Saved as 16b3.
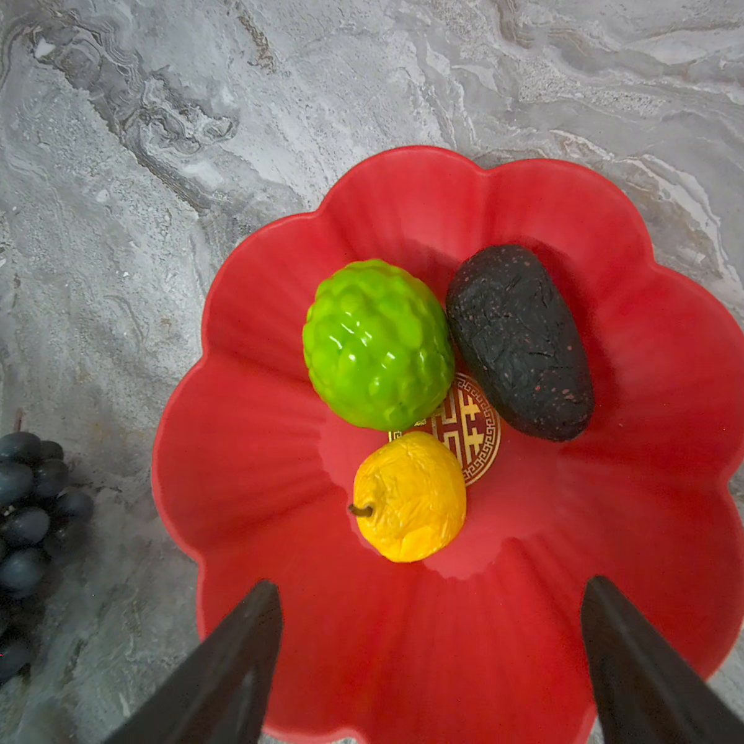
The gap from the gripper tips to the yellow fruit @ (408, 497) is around three inches.
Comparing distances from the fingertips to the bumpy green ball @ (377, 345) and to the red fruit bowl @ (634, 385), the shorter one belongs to the bumpy green ball.
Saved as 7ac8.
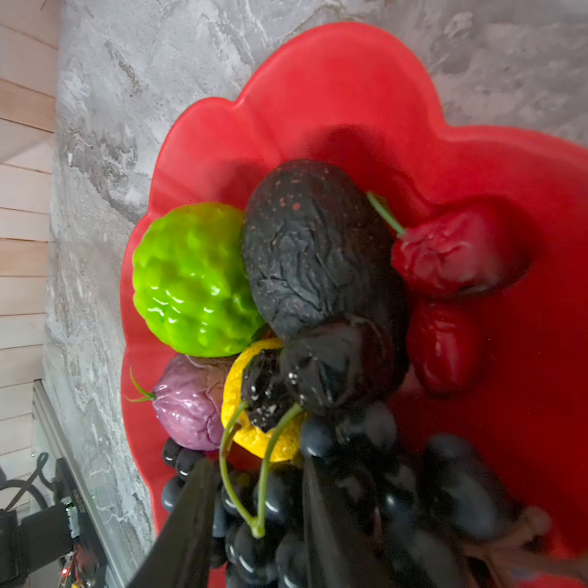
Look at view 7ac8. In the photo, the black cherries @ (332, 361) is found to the right of the gripper.
